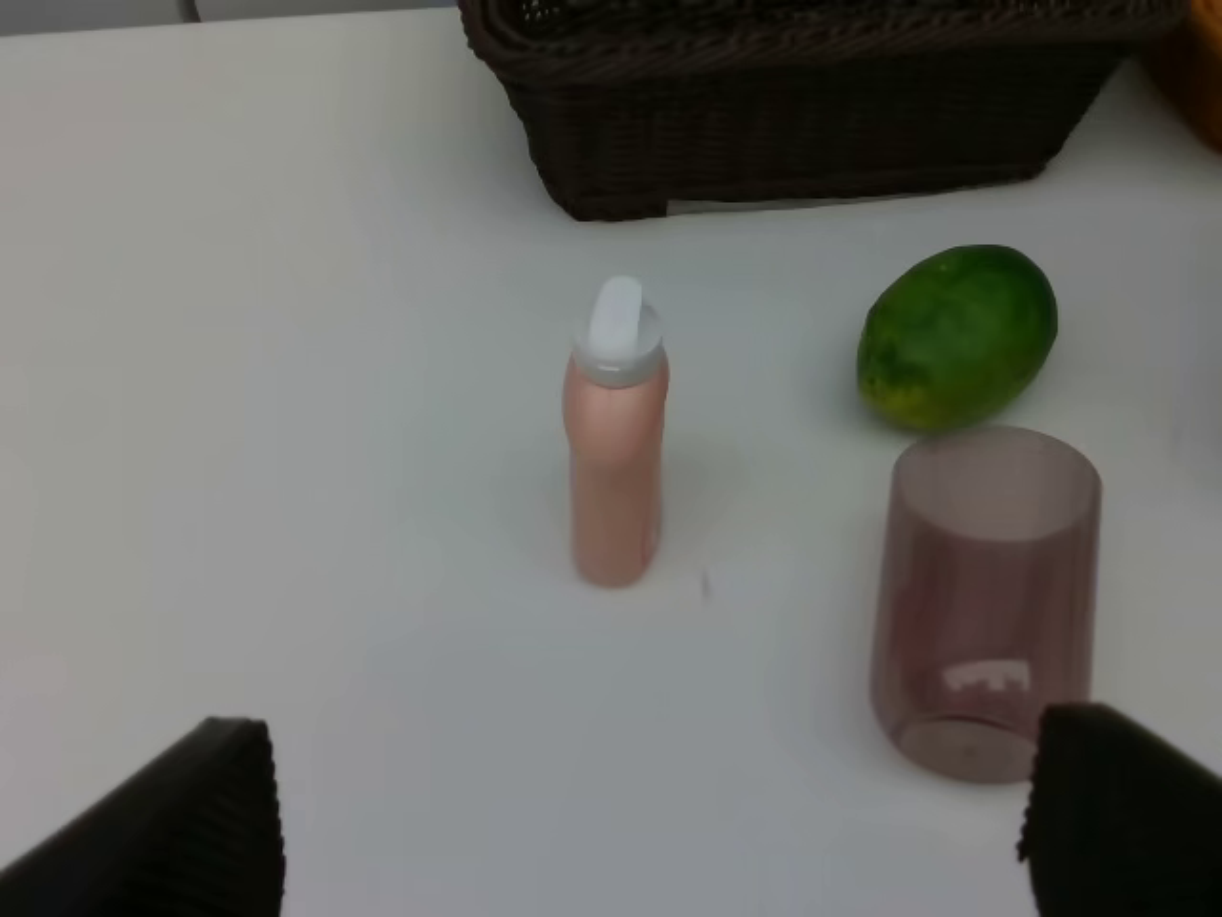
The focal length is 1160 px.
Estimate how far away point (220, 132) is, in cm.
58.3
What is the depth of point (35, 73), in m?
0.62
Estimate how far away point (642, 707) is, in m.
0.38
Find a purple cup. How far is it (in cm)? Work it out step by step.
Location: (984, 602)
Edge pixels: (969, 782), (1006, 427)
Apparent span = sqrt((1006 - 969)^2 + (782 - 427)^2) = 357 px
Physical span: about 10.9 cm
Depth = focal length * physical span / apparent span = 1160 * 10.9 / 357 = 35.4 cm
